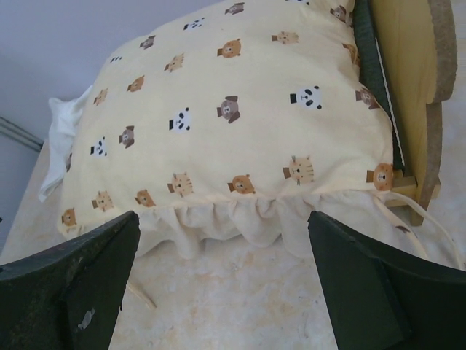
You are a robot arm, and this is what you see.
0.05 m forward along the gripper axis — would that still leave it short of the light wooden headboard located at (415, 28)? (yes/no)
yes
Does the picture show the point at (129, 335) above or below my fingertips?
below
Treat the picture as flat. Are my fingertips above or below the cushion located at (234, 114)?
below
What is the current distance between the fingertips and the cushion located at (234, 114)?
0.179 m
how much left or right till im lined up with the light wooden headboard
right 0.125 m
